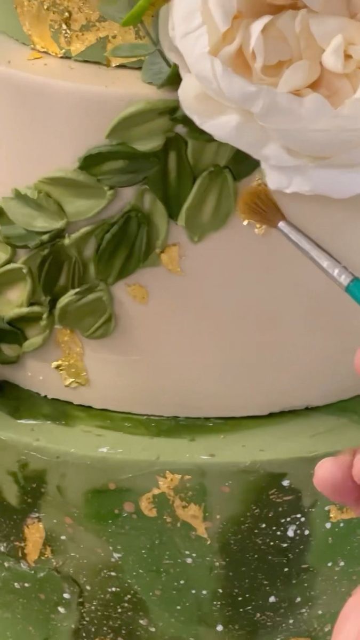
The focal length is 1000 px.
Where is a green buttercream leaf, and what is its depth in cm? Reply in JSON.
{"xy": [173, 176], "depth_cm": 29.6}
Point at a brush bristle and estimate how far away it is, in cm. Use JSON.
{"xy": [260, 206], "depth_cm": 29.5}
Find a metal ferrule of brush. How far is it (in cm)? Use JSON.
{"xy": [317, 254], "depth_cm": 29.6}
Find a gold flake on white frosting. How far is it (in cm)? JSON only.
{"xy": [71, 359], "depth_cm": 33.0}
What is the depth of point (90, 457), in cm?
32.1
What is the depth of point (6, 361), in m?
0.34
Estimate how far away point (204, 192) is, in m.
0.29
